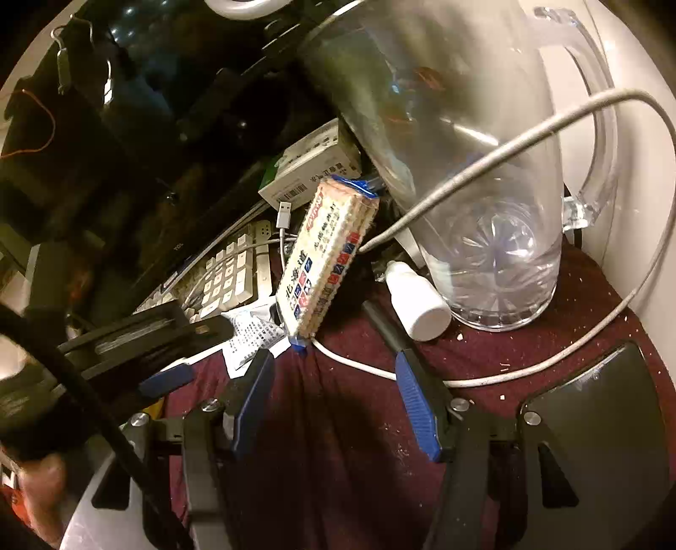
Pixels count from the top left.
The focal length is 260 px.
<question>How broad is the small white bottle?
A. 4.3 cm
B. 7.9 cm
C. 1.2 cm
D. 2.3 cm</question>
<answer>D</answer>
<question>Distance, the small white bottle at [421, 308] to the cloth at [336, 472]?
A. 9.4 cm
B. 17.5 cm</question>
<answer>A</answer>
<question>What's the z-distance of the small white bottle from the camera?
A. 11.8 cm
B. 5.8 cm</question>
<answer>A</answer>
